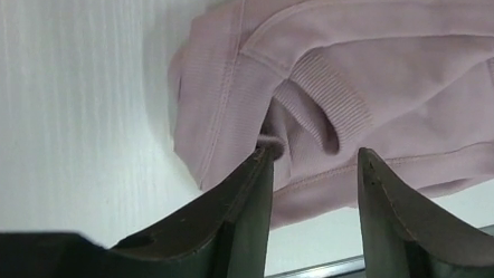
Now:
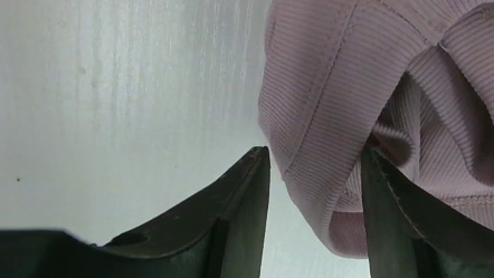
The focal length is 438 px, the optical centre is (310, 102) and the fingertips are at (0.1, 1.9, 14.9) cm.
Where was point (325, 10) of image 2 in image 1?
[216, 68]
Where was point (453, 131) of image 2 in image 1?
[307, 128]
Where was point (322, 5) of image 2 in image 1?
[213, 65]
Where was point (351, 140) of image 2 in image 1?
[245, 149]
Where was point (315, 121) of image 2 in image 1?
[219, 141]
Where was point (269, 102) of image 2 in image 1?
[186, 134]
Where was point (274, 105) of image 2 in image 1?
[190, 136]
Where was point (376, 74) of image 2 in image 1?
[254, 102]
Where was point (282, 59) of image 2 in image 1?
[191, 105]
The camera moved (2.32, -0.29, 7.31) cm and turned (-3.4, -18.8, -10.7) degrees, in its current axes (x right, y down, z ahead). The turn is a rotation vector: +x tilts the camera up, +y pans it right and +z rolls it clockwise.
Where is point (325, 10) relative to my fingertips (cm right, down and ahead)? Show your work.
Same point in image 1: (216, 68)
Lens distortion: small
With the camera's turn undone = (216, 68) rotated by (3.4, 18.8, 10.7) degrees = (371, 39)
Shift in x = 371 - 325 = 46 px
Pixels from centre = 371 - 310 = 61 px
Depth = (focal length × move right - pixels from centre × move ahead) / shift = (438 × 2.32 - 61 × 7.31) / 46 = (1016.16 - 445.91) / 46 = 570.25 / 46 = 12.4 cm
Right of the camera = (x - centre x) × depth / focal length = (325 - 310) × 12.4 / 438 = 0.4 cm
Down from the camera = (y - centre y) × depth / focal length = (10 - 102) × 12.4 / 438 = -2.6 cm
Offset = (right, down, depth) - fingertips = (0.4, -2.6, 12.4) - (0.1, 1.9, 14.9) = (0.3, -4.5, -2.5) cm
Would closing now pinch that exact spot? no
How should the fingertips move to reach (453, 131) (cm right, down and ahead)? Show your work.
Same point in image 1: (307, 128)
Lens distortion: small
With the camera's turn undone = (307, 128) rotated by (3.4, 18.8, 10.7) degrees = (452, 115)
Shift in y = 115 - 131 = -16 px
Pixels from centre = 115 - 102 = 13 px
Depth = (focal length × move down - pixels from centre × move ahead) / shift = (438 × (-0.29) - 13 × 7.31) / (-16) = (-127.02 - 95.03) / (-16) = -222.05 / (-16) = 13.9 cm
Right of the camera = (x - centre x) × depth / focal length = (453 - 310) × 13.9 / 438 = 4.5 cm
Down from the camera = (y - centre y) × depth / focal length = (131 - 102) × 13.9 / 438 = 0.9 cm
Offset = (right, down, depth) - fingertips = (4.5, 0.9, 13.9) - (0.1, 1.9, 14.9) = (4.4, -1.0, -1.0) cm
Would closing now pinch that exact spot? maybe
